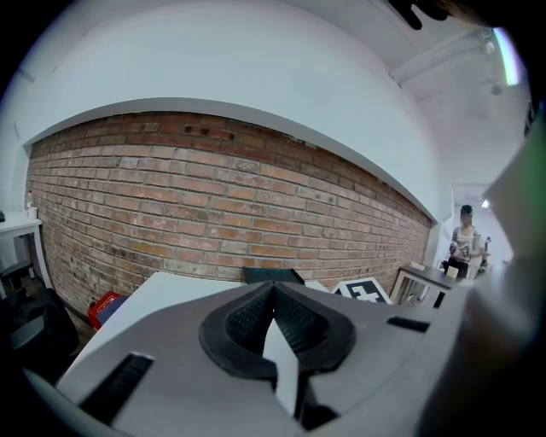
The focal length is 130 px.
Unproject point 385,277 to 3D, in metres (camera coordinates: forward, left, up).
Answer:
(0.931, -1.059, -0.563)

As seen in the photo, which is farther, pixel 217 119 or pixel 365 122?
pixel 365 122

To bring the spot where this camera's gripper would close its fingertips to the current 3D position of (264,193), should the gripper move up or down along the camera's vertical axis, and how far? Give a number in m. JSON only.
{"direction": "up", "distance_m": 0.162}

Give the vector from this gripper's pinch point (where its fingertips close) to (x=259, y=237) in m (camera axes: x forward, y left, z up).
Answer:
(0.447, 0.068, -0.030)

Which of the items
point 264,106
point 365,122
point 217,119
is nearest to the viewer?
point 264,106

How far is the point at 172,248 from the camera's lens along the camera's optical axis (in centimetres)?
45.7

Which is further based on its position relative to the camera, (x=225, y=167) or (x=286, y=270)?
(x=286, y=270)

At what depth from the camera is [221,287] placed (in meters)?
0.480

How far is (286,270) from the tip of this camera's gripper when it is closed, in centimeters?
52.1

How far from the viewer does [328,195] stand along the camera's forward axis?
2.090 feet

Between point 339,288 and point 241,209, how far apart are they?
1.479ft

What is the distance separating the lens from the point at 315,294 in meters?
0.080

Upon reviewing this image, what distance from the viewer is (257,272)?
0.530m

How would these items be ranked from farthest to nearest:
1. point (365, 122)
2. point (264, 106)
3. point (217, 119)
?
point (365, 122) > point (217, 119) > point (264, 106)

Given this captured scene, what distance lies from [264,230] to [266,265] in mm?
167

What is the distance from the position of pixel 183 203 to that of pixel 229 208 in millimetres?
192

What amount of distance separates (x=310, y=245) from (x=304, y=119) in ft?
1.846

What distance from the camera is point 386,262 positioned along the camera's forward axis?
0.894 meters

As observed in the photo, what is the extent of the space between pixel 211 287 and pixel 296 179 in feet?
1.967

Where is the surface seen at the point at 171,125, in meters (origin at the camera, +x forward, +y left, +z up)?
(0.400, 0.448, 0.406)

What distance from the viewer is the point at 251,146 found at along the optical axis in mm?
509

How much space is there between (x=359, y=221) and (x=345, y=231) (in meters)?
0.140

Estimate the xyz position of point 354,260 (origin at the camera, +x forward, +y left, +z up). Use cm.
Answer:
(74.9, -53.5, -27.9)

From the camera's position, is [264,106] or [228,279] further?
[228,279]

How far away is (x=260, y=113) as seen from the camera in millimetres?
385

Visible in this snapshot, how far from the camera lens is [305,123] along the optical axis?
16.26 inches

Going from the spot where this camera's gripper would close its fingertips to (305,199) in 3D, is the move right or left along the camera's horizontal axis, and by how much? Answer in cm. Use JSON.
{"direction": "right", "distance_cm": 14.7}
